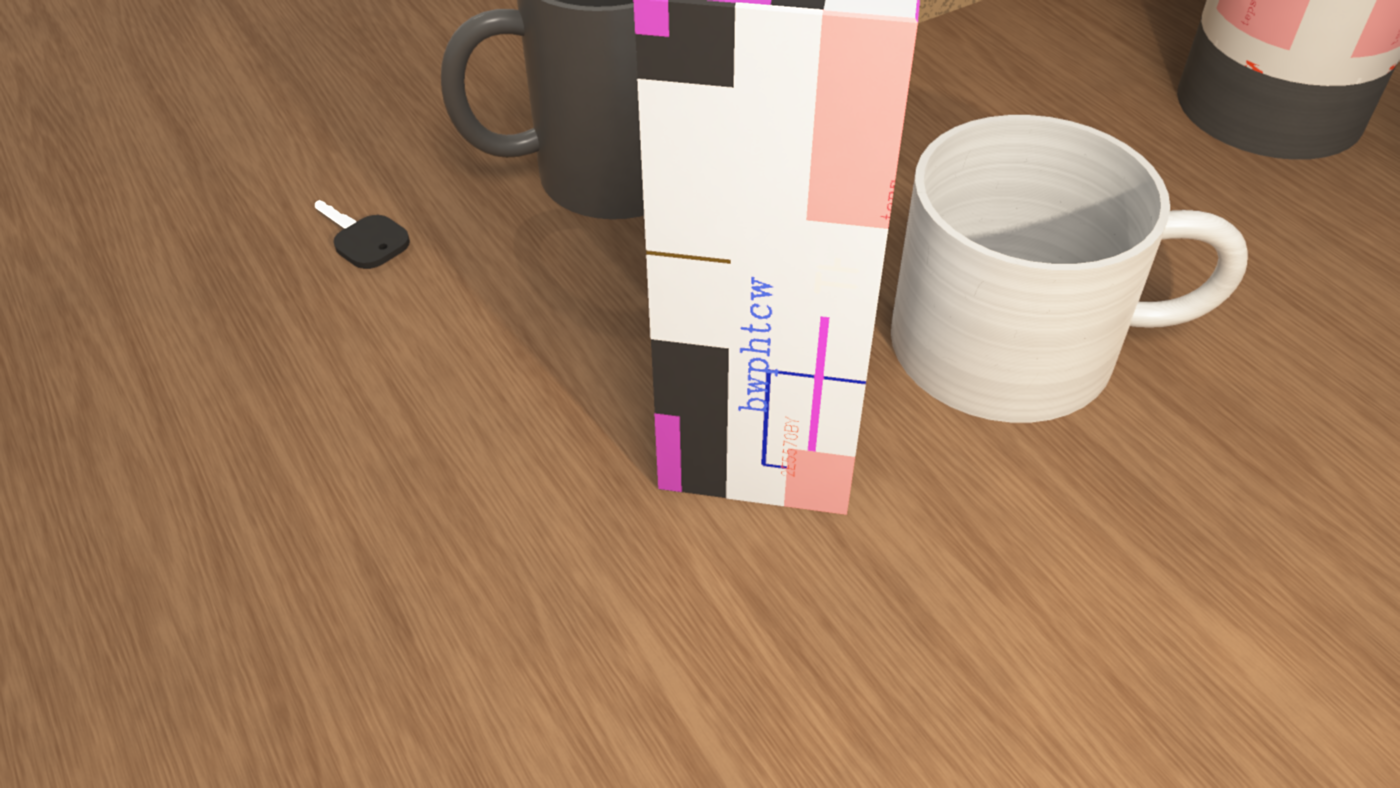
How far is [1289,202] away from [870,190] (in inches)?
12.35

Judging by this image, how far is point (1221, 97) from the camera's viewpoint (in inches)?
21.77

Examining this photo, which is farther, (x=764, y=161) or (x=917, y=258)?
(x=917, y=258)

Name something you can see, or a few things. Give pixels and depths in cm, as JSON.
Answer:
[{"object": "mug", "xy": [1024, 311], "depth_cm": 40.4}]

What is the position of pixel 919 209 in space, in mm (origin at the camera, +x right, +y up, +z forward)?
(77, 65, 416)

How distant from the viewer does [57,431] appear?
44.5cm

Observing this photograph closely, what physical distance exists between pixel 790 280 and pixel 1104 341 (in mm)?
146

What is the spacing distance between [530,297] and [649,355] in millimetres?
61

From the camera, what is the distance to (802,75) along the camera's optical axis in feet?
0.952

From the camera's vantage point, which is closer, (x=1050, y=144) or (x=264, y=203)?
(x=1050, y=144)

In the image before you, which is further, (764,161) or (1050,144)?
(1050,144)

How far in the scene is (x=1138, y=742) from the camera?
0.358m

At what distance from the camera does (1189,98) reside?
574 millimetres

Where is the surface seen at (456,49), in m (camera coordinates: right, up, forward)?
(-0.099, 0.139, 0.478)

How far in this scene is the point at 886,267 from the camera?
0.504 m

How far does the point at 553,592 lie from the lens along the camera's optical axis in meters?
0.395

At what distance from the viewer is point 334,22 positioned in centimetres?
64.1

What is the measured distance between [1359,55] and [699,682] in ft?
1.306
